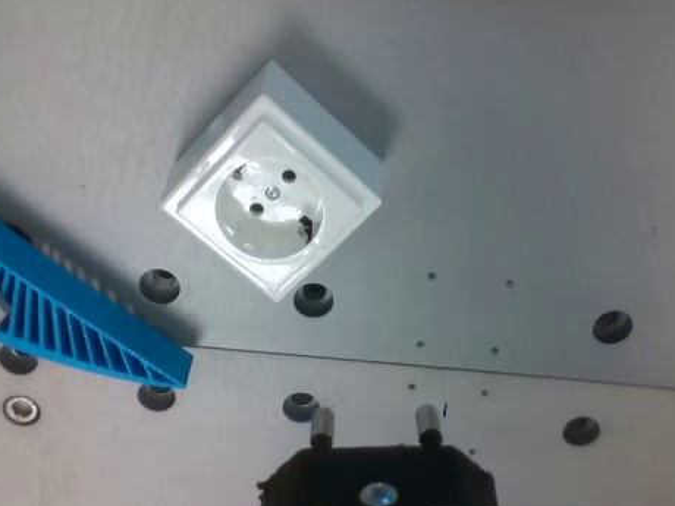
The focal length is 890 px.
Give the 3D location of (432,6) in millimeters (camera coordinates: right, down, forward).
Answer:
(35, -91, 354)

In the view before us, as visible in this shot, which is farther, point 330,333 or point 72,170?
point 330,333

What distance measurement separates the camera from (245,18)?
357 mm

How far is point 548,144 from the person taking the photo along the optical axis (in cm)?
37.7

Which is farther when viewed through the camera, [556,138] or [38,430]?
[38,430]

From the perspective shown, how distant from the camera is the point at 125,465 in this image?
0.449 metres

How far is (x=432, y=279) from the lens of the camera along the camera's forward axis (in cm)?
40.4

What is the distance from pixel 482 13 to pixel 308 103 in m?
0.072

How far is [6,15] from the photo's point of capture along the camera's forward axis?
359 mm

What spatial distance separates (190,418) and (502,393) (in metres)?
0.147

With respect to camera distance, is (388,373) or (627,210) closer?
(627,210)

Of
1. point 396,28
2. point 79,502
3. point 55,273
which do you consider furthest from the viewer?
point 79,502

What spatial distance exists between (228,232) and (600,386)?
197mm

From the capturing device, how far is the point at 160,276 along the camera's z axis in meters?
0.406

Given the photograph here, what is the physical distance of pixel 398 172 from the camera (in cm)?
38.2

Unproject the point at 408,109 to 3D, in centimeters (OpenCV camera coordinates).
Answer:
(2.8, -5.6, 37.1)

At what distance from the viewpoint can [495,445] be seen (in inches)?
17.48

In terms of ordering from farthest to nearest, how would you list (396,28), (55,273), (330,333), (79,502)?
(79,502)
(330,333)
(55,273)
(396,28)

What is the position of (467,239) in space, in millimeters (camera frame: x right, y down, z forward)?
(55, -5, 395)

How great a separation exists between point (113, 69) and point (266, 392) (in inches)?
6.19

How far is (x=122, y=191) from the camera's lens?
1.275ft

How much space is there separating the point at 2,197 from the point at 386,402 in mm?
190

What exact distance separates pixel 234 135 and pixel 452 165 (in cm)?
9.7
